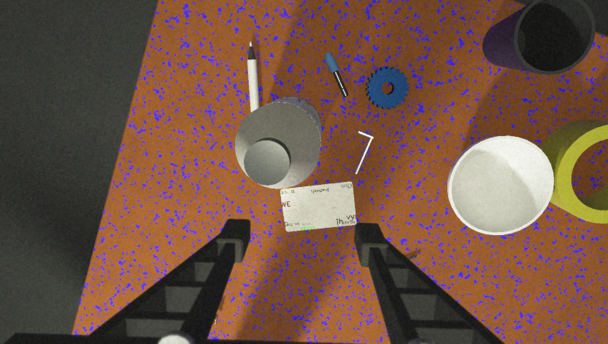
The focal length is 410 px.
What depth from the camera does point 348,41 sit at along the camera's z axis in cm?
45.3

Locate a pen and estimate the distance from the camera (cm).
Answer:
(253, 79), 45.7 cm

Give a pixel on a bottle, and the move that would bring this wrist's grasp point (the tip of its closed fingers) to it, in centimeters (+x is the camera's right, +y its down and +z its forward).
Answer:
(272, 152), offset (-2.0, -3.2, 13.6)

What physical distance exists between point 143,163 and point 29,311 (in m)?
1.108

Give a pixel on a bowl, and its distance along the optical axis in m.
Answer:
(500,185), 0.476 m

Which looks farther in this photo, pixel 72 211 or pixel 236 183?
pixel 72 211

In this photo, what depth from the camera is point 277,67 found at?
46.3cm

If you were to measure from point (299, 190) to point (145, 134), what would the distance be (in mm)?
192

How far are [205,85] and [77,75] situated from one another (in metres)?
0.823

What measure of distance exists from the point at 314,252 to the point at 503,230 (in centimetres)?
21.5

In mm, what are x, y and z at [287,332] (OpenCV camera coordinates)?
(-21, 208, 535)

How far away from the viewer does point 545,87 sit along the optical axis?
454mm

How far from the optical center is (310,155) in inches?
12.51

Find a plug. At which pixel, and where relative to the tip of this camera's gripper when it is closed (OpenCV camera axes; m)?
[334,69], offset (0.033, -0.130, 0.317)

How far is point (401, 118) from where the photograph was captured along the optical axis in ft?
1.537

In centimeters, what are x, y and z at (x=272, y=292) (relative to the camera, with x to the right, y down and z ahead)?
(-3.9, 15.2, 52.4)

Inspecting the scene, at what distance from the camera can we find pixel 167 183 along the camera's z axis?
1.636 feet

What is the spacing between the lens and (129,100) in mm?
1117

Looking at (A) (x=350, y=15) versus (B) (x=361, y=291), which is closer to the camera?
(A) (x=350, y=15)

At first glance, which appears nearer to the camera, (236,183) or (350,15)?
(350,15)

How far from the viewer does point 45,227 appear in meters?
1.211

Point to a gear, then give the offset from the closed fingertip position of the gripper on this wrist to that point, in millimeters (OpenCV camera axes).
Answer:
[396,91], offset (100, -106, 316)

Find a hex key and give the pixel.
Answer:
(365, 150)
